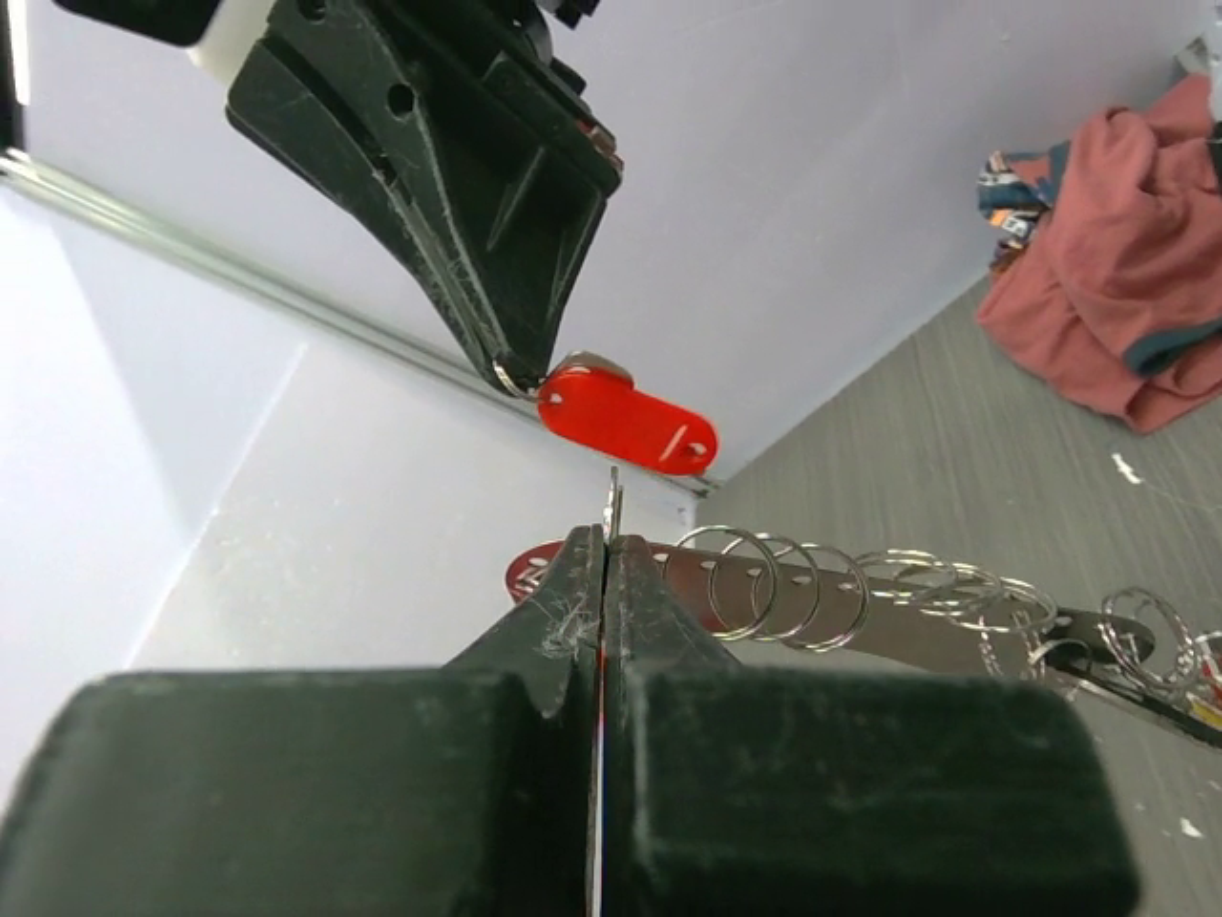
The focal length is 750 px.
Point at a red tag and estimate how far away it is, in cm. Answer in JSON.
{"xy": [592, 405], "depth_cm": 18.3}
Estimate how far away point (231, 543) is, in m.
0.76
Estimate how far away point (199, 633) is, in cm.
70.0
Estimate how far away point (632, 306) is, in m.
0.90
